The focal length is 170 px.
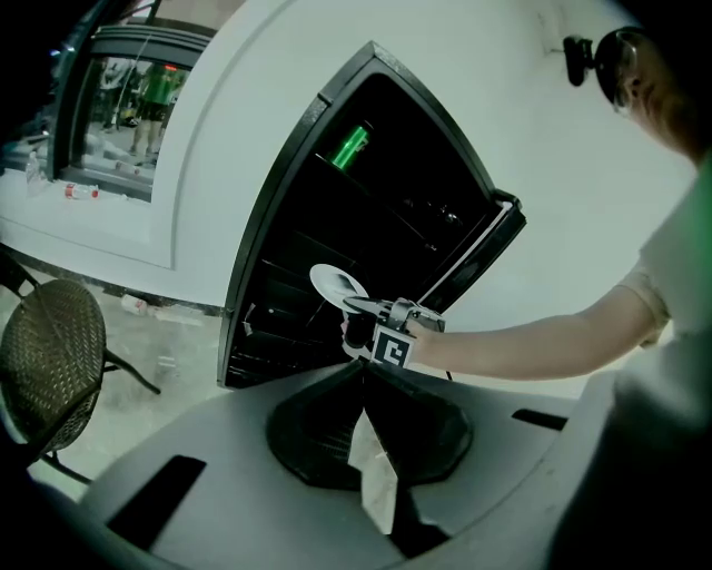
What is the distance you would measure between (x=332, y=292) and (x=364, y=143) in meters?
0.31

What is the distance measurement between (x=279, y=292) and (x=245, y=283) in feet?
1.24

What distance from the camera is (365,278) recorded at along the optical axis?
53.9 cm

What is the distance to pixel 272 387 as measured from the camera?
0.06m

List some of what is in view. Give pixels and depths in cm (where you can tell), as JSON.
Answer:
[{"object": "plate", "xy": [329, 279], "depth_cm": 36.2}, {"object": "fridge", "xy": [278, 256]}]

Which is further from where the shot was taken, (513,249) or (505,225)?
(513,249)

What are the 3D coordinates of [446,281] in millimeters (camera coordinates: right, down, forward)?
(178, -7, 313)

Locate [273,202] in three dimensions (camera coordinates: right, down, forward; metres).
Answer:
(-0.111, -0.109, 0.193)

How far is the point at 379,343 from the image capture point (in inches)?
8.37

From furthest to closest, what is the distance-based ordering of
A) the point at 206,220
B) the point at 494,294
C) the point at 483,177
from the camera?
the point at 494,294 > the point at 206,220 > the point at 483,177

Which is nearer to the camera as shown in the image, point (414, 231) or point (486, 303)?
point (414, 231)

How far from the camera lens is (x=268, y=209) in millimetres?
198

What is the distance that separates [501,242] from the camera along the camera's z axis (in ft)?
0.82

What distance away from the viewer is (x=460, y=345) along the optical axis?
0.659 feet

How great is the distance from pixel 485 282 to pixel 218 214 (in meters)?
0.90

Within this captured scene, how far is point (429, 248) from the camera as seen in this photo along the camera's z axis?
0.35 meters

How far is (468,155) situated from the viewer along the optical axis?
19.4cm

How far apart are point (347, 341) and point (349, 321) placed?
0.05 metres
